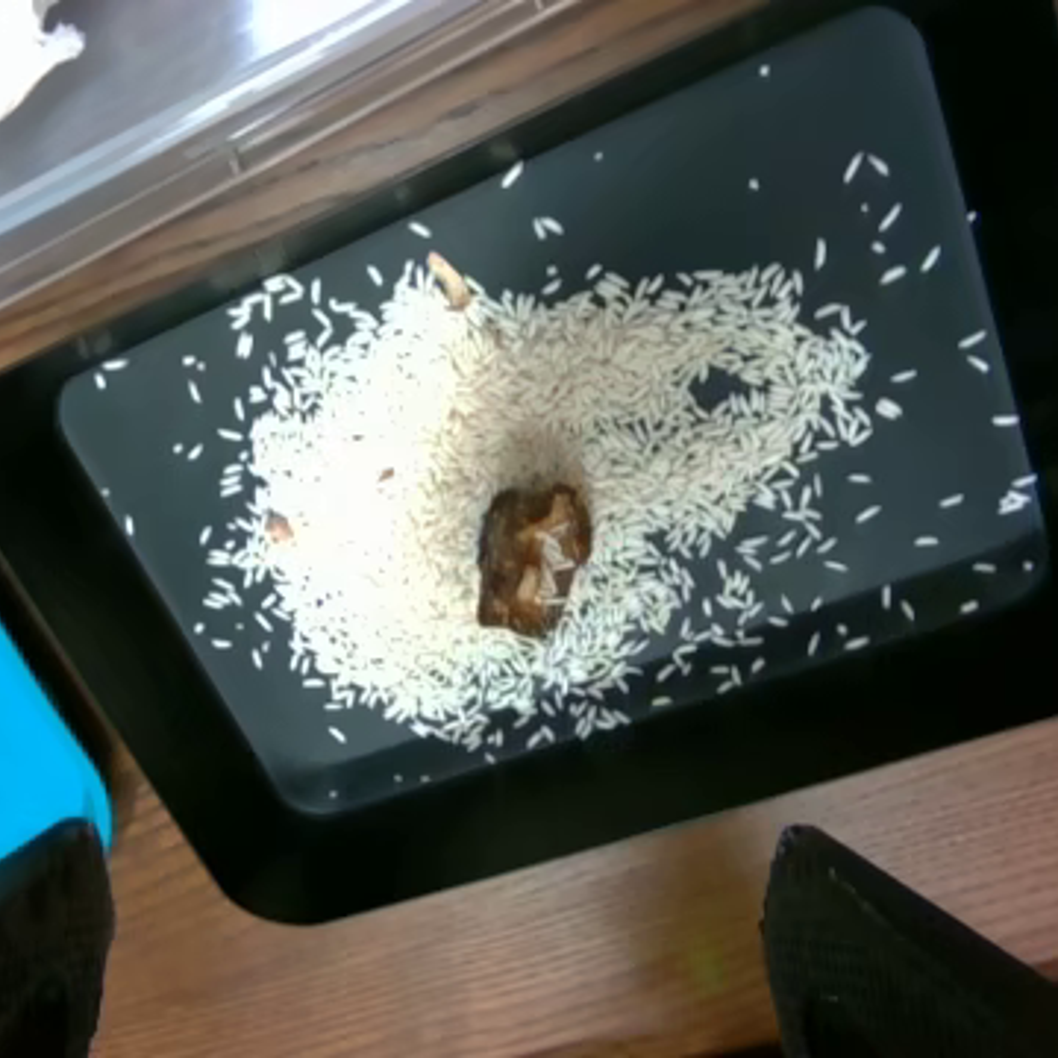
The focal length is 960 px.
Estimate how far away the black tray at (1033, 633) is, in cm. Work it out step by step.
Physical size ≈ 19.4 cm
Edges: (479, 146), (674, 821)
Size in the image = √((674 - 479)² + (821 - 146)²) = 703 px
Depth = focal length × physical size / size in the image = 960 × 19.4 / 703 = 26.5 cm
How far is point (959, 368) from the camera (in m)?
0.249
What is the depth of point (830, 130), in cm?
23.0
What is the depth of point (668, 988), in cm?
34.3
